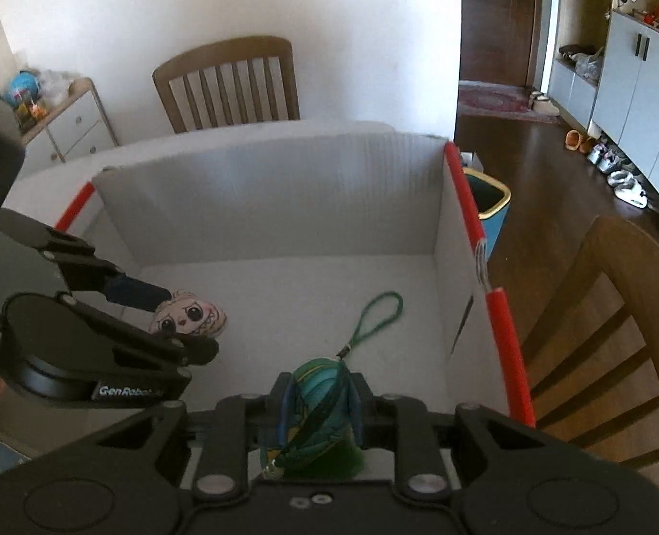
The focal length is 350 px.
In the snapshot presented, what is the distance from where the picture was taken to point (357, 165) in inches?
9.11

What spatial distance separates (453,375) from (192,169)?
0.222 meters

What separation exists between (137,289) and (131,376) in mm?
94

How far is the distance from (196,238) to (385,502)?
273 mm

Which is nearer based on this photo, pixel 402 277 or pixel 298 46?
pixel 402 277

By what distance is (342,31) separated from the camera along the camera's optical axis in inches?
36.64

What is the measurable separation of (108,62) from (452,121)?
1239 mm

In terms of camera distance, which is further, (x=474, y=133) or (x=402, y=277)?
(x=474, y=133)

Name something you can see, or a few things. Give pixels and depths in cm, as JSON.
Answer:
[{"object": "wooden chair", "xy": [620, 316], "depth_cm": 29.1}]

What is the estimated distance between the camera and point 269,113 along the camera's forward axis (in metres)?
1.082

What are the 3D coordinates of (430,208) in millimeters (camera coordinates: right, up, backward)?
(72, 43, -250)

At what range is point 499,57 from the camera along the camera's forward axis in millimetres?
2199

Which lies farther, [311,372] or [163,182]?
[163,182]

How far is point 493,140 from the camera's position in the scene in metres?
1.851

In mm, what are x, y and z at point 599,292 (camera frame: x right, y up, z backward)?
(998, -67, -1051)

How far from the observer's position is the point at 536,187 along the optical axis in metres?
1.543

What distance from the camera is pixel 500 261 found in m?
1.244

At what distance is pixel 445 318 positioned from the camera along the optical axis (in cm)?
23.5
